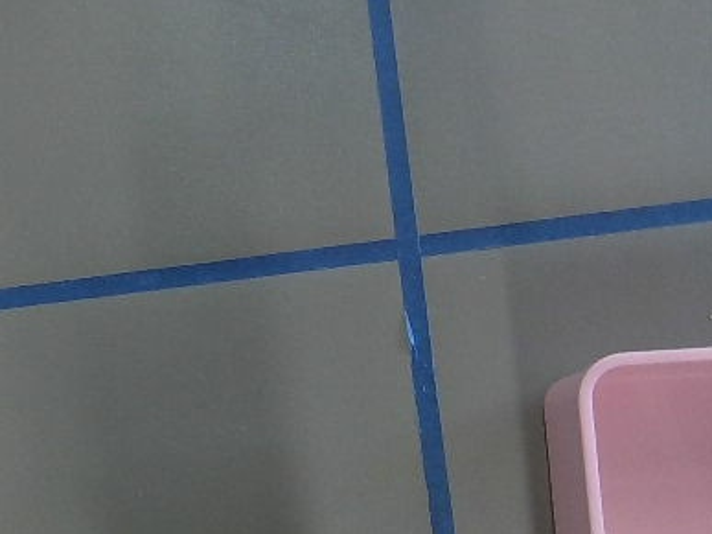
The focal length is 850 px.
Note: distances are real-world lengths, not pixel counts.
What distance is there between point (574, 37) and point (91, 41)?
0.743ft

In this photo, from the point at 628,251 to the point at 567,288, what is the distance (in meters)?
0.03

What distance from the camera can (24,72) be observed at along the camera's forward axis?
40.3 cm

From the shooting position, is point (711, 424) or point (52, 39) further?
point (52, 39)

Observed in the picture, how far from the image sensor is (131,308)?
390mm

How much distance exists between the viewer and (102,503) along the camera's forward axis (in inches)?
14.97

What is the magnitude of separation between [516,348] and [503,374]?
0.51 inches

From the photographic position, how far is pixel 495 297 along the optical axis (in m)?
0.39

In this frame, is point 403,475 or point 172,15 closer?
point 403,475

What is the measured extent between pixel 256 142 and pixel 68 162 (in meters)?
0.09

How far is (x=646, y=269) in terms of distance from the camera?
391 mm

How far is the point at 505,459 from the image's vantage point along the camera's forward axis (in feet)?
1.25

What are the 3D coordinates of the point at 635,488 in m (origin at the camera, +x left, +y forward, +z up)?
(-0.121, 0.377, -0.096)

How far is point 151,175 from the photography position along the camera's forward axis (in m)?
0.40

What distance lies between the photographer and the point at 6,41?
0.41 meters

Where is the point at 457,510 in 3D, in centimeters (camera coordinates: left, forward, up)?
(-4.5, 37.9, -10.8)

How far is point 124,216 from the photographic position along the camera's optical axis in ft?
1.30

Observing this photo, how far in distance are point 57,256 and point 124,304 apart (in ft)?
0.13

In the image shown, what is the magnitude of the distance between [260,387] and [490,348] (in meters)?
0.10

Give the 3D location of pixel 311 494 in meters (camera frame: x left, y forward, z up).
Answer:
(0.020, 0.380, -0.103)
